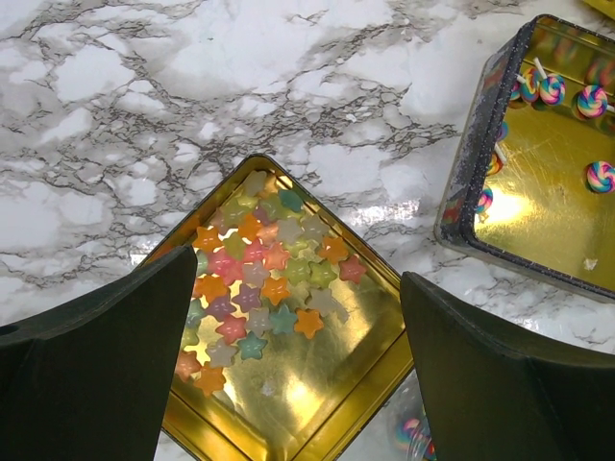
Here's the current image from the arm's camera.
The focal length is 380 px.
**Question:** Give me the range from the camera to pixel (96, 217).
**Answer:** It's 0.280 m away.

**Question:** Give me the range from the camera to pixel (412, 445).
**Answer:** It's 0.269 m away.

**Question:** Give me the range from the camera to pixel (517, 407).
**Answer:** It's 0.065 m away.

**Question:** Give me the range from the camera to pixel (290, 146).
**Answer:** It's 0.295 m away.

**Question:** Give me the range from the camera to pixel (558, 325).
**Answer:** It's 0.308 m away.

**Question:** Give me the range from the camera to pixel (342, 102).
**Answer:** It's 0.300 m away.

